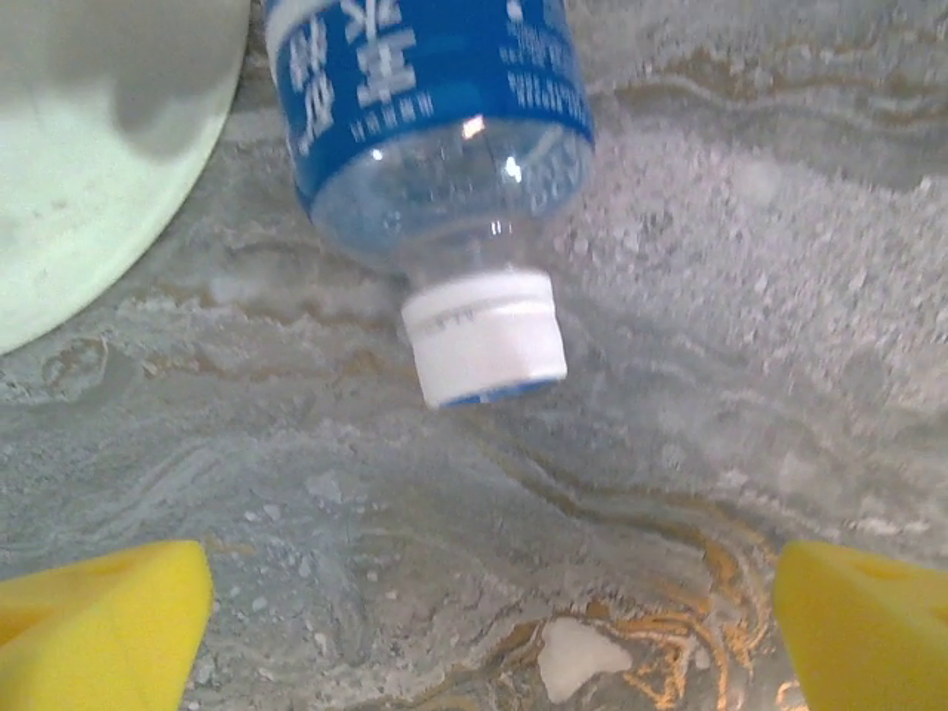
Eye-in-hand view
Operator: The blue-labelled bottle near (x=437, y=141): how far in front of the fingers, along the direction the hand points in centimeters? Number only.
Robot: 3.6
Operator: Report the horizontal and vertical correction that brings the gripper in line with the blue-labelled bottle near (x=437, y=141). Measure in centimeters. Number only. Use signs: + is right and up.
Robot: [-0.9, +6.2]
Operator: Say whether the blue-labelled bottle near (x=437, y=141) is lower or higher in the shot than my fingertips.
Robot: higher
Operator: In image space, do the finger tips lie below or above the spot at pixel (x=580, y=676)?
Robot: above
